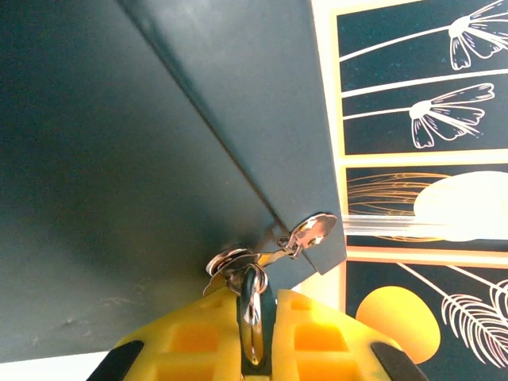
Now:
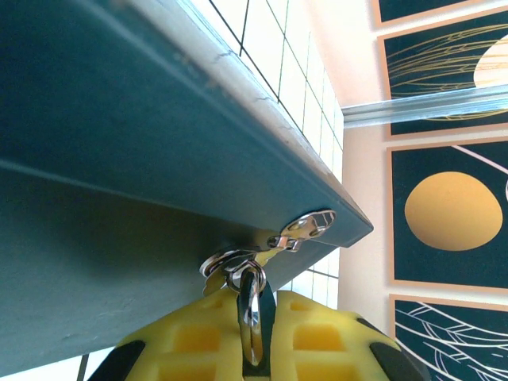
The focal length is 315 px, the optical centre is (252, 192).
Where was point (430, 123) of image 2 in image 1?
[379, 240]
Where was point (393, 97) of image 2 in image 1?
[350, 213]
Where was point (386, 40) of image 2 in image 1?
[347, 169]
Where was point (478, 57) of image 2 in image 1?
[416, 193]
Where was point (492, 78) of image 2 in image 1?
[427, 211]
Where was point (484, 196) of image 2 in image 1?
[424, 313]
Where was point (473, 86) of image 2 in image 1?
[413, 215]
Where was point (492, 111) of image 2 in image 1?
[428, 238]
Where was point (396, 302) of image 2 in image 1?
out of view
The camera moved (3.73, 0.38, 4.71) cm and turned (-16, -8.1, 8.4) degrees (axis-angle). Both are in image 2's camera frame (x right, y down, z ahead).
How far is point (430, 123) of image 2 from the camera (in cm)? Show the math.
Match in image 1: (379, 240)
Lens distortion: small
With the camera's turn undone = (379, 240) rotated by (16, 8.1, -8.4) degrees = (435, 128)
Shift in x = 435 − 430 = 5 px, too small to triangulate
Estimated depth ≈ 74.6 cm
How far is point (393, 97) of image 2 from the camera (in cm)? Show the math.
Match in image 1: (350, 213)
Lens distortion: small
With the camera's turn undone = (350, 213) rotated by (16, 8.1, -8.4) degrees = (401, 103)
Shift in x = 401 − 393 = 8 px, too small to triangulate
Estimated depth ≈ 75.8 cm
